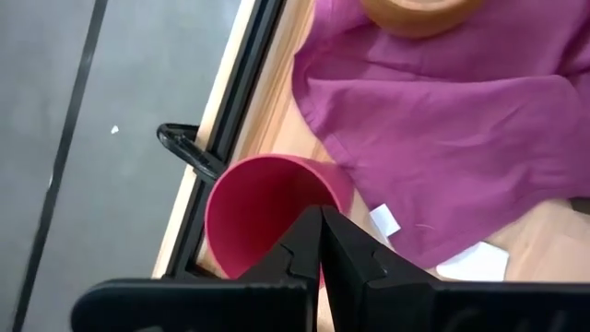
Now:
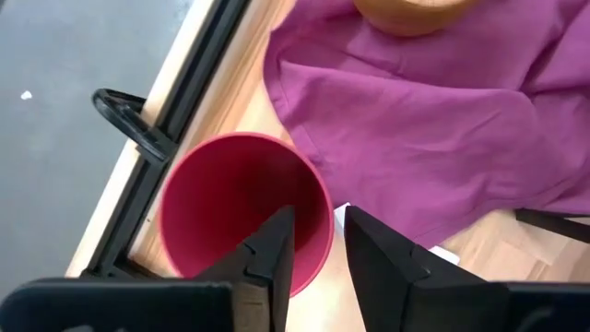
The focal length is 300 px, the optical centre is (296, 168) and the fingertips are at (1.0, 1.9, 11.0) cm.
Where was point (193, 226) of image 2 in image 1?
[237, 234]
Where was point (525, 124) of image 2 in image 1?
[561, 108]
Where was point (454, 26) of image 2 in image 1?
[474, 19]
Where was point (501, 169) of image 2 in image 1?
[541, 157]
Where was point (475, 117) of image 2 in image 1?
[504, 108]
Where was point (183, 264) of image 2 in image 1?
[230, 267]
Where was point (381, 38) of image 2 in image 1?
[399, 42]
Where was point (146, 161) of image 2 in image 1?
[202, 181]
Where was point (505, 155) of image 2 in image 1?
[544, 143]
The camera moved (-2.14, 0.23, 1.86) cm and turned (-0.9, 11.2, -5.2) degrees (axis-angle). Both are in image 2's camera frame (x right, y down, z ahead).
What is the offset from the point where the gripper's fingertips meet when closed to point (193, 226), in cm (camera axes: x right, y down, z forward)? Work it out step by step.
Same point in image 1: (237, 234)
Lens distortion: small
With the camera's turn undone = (237, 234) rotated by (0.9, -11.2, 5.2) degrees = (167, 224)
Parallax in x = 167 - 193 = -26 px
Pixels from centre = 167 - 296 = -129 px
Depth = (focal length · move right - pixels from centre · move ahead) / parallax = (300 · (-2.14) - (-129) · 1.86) / (-26) = (-642 - (-239.94)) / (-26) = -402.06 / (-26) = 15.5 cm
Right of the camera = (x - centre x) · depth / focal length = (193 - 296) · 15.5 / 300 = -5.3 cm
Down from the camera = (y - centre y) · depth / focal length = (226 - 168) · 15.5 / 300 = 3.0 cm
Offset = (right, down, depth) - fingertips = (-5.3, 3.0, 15.5) - (1.0, 1.9, 11.0) = (-6.3, 1.1, 4.5) cm
If I closed now, would that point be between the fingertips? no
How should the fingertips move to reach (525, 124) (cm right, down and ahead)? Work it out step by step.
Same point in image 1: (561, 108)
Lens distortion: small
With the camera's turn undone = (561, 108) rotated by (0.9, -11.2, 5.2) degrees = (475, 130)
Parallax in x = 475 - 525 = -50 px
Pixels from centre = 475 - 296 = 179 px
Depth = (focal length · move right - pixels from centre · move ahead) / parallax = (300 · (-2.14) - 179 · 1.86) / (-50) = (-642 - 332.94) / (-50) = -974.94 / (-50) = 19.5 cm
Right of the camera ≈ 15.1 cm
Down from the camera ≈ -2.9 cm
Offset = (right, down, depth) - fingertips = (15.1, -2.9, 19.5) - (1.0, 1.9, 11.0) = (14.1, -4.8, 8.5) cm
If I closed now, would that point be between the fingertips? no
